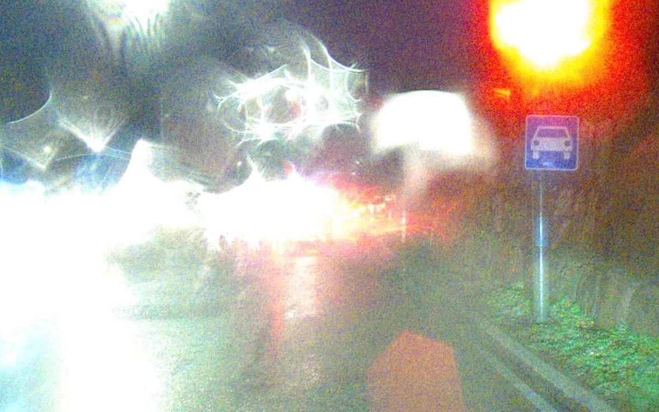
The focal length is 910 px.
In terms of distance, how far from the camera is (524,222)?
1053 cm

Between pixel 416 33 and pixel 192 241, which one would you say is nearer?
pixel 416 33

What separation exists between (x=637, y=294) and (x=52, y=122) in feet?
46.3

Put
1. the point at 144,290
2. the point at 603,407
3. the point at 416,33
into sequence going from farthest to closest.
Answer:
the point at 416,33
the point at 144,290
the point at 603,407

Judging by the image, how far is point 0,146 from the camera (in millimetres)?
19737

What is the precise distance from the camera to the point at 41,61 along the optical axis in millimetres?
19904

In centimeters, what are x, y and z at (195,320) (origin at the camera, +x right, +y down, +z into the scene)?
(-169, 137, 1149)

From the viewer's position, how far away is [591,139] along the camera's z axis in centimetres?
1036

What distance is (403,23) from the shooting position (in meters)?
24.8

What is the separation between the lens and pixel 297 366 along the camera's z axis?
8.55 meters

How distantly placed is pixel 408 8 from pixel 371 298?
12169mm

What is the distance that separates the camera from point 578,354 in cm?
834

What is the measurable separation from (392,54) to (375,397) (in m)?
18.4

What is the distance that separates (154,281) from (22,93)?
5.95 m

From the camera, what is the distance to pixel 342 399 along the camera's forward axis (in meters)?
7.35

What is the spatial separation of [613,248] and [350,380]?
13.0 ft

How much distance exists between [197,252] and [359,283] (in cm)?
1015

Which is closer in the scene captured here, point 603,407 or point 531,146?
point 603,407

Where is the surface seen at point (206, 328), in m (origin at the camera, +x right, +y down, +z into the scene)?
(-1.47, 1.40, 10.90)

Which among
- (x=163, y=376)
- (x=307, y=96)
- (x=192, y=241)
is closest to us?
(x=163, y=376)

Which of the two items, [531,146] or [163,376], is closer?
[163,376]

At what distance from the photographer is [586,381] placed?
7.52 metres

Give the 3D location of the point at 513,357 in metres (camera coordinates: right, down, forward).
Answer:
(2.03, 1.60, 10.04)
